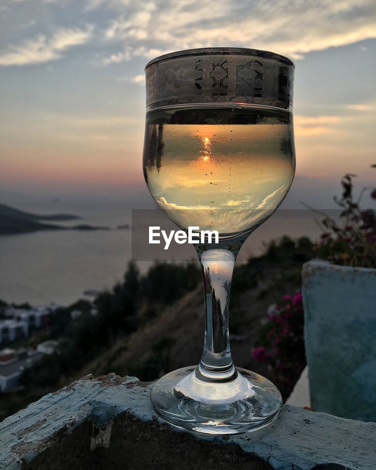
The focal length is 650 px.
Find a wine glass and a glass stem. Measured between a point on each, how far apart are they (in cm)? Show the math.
Wine glass: at (221, 194), depth ≈ 27.5 cm
Glass stem: at (216, 315), depth ≈ 30.5 cm
Offset in the image plane ≈ 5.5 cm
Depth offset = 30.5 - 27.5 = 3.0 cm
Straight-line distance = √(offset in the image plane² + depth offset²) = √(5.5² + 3.0²) = 6.3 cm
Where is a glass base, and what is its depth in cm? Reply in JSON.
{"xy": [216, 402], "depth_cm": 29.7}
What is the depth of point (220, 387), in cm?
30.3
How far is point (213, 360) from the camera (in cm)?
30.5
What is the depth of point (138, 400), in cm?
31.7
